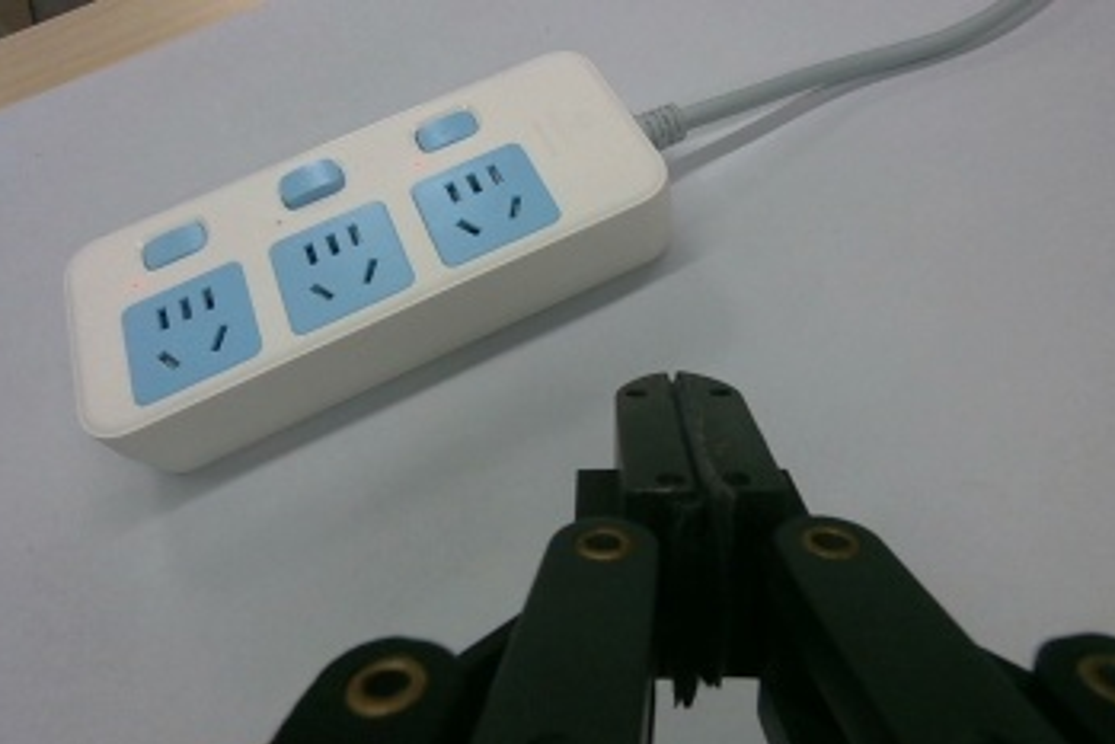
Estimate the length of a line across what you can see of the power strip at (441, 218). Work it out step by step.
Physical span ≈ 16.4 cm
Endpoints: (79, 384), (639, 128)
Span in pixels = √((639 − 79)² + (384 − 128)²) = 616 px
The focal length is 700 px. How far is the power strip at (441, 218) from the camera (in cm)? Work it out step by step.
Distance from the camera = focal length × physical span ÷ span in pixels = 700 × 16.4 ÷ 616 = 18.6 cm
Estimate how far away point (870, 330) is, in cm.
19.4
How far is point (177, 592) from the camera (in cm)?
17.6
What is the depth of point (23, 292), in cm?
23.2
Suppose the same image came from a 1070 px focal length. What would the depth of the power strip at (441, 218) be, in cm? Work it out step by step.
Distance from the camera = focal length × physical span ÷ span in pixels = 1070 × 16.4 ÷ 616 = 28.5 cm
